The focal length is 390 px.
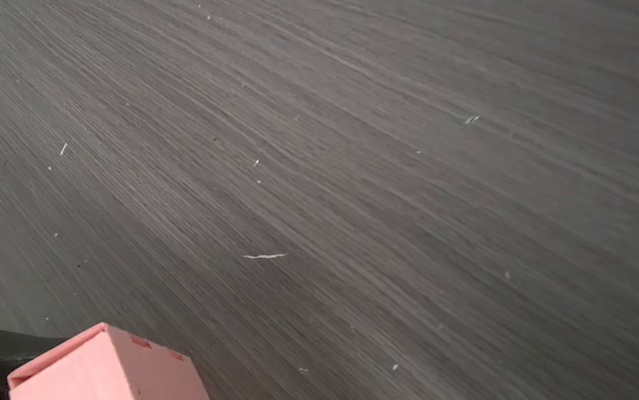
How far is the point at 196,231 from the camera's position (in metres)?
0.234

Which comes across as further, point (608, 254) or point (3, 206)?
point (3, 206)

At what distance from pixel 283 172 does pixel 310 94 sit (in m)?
0.050

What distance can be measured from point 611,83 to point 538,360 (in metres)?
0.126

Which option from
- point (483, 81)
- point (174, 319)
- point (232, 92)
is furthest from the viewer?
point (232, 92)

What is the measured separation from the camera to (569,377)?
0.631 ft

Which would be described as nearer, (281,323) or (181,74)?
(281,323)

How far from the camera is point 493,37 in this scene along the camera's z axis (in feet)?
0.836

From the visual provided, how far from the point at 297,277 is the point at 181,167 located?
105mm

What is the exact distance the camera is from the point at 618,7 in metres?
0.251

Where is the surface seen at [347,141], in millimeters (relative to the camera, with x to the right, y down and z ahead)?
(12, -30, 243)

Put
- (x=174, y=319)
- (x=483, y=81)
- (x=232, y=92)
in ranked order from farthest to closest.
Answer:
(x=232, y=92), (x=483, y=81), (x=174, y=319)

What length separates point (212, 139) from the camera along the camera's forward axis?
257 millimetres

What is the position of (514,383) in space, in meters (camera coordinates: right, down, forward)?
(0.079, 0.075, 0.192)

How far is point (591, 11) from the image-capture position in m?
0.252

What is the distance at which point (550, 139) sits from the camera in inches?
9.08

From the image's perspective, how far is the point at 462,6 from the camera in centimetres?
26.4

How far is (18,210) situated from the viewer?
0.258 meters

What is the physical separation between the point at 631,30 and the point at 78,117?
32.8 cm

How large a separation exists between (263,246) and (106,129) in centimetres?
15.6

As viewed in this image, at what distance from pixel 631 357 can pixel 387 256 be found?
3.73 inches

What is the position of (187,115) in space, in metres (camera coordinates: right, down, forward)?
(-0.091, -0.056, 0.266)

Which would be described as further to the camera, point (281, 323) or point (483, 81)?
point (483, 81)
